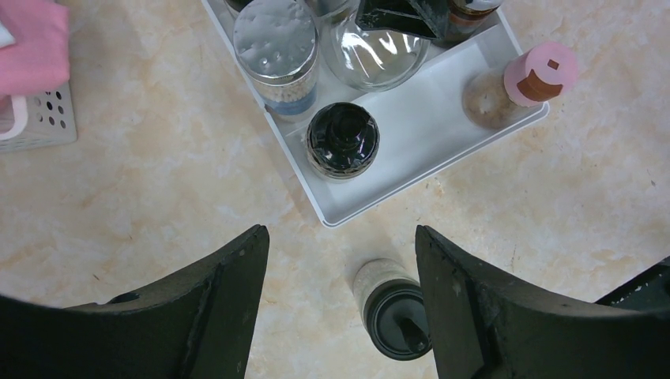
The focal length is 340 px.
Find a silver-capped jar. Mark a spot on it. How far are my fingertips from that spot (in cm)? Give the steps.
Where the fingertips would meet: pixel (340, 233), depth ~ 14.9 cm
Silver-capped jar: pixel (275, 43), depth ~ 22.7 cm
Forward = object depth - fingertip depth = 22.7 - 14.9 = 7.8 cm
Right of the fingertips ~ -4.4 cm
Down from the fingertips ~ -11.7 cm
Total distance = sqrt(forward**2 + right**2 + down**2) = sqrt(7.8**2 + (-4.4)**2 + (-11.7)**2) = 14.7 cm
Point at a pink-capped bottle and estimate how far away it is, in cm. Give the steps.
Location: (506, 91)
Edge pixels: (466, 114), (576, 59)
Span in pixels = sqrt((576 - 466)**2 + (114 - 59)**2) = 123 px
True span ~ 11.7 cm
Depth = focal length * true span / span in pixels = 340 * 11.7 / 123 = 32.3 cm
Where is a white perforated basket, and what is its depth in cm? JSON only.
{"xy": [43, 110], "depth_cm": 31.7}
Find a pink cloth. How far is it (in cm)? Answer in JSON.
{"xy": [33, 59], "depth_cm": 26.9}
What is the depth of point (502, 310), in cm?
7.1
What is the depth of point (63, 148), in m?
0.366
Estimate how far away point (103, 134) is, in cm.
36.9
